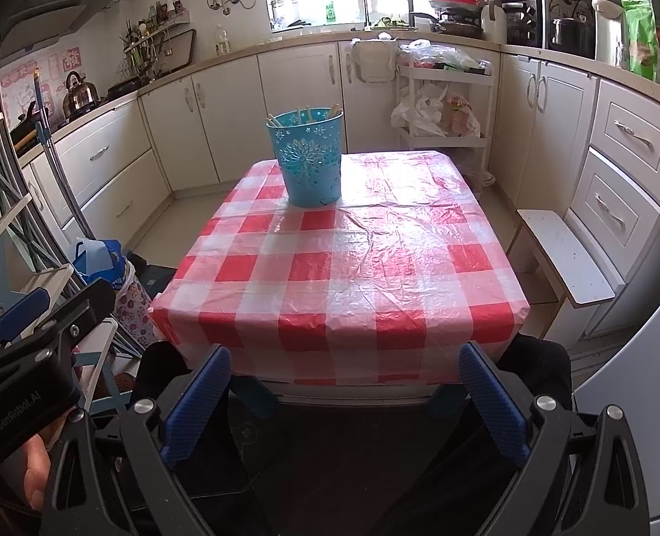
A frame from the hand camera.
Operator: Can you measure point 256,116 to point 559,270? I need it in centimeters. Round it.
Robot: Roughly 143 centimeters
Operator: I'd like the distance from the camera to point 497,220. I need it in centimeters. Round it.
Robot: Roughly 103 centimeters
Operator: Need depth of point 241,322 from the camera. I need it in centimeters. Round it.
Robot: Roughly 32 centimeters
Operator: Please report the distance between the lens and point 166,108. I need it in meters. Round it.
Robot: Roughly 1.18 meters
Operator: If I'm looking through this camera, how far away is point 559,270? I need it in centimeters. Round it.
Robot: Roughly 52 centimeters
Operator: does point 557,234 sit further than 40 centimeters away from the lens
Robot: Yep
